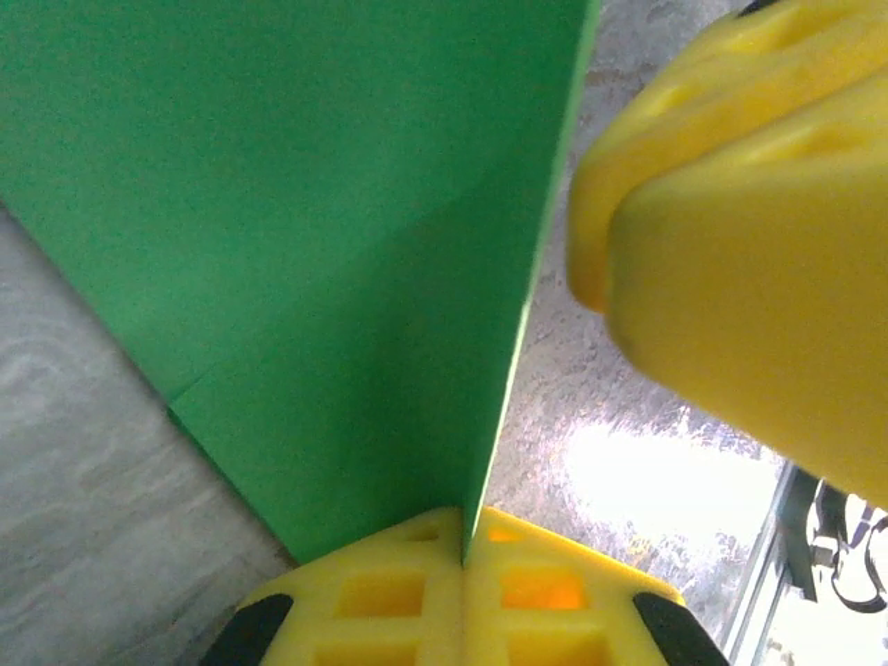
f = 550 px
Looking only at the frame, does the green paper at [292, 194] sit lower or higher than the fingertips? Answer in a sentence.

In the frame, the green paper at [292, 194] appears higher than the fingertips.

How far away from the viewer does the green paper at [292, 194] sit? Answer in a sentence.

It's roughly 7.3 cm from the lens.

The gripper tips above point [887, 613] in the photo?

Yes.

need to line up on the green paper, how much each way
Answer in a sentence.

2.3 cm left and 5.7 cm up should do it.

